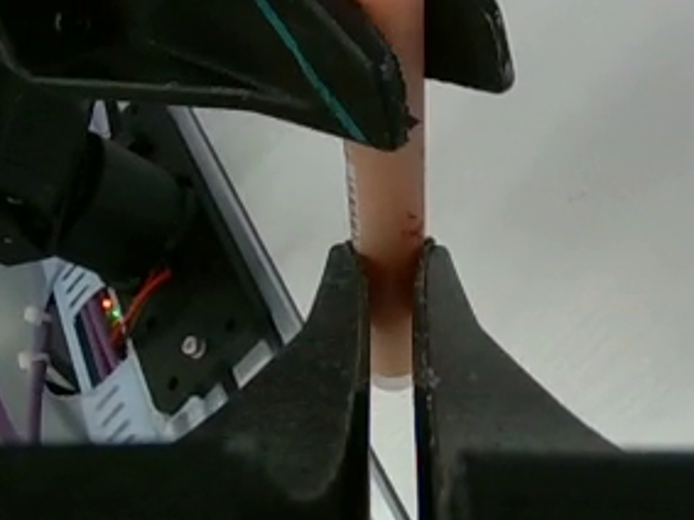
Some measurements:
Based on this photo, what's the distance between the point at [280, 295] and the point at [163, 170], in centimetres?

Going straight from the point at [280, 295] to the point at [163, 170] covers 10.7 cm.

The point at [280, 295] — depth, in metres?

Measured from the camera, the point at [280, 295] is 0.447 m away.

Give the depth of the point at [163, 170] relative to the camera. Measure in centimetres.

The point at [163, 170] sits 50.4 cm from the camera.

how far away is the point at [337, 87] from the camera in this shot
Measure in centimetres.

From the viewpoint of this photo, the point at [337, 87] is 11.3 cm away.

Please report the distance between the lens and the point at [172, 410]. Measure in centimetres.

The point at [172, 410] lies at roughly 45.6 cm from the camera.

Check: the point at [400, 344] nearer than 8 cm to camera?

no

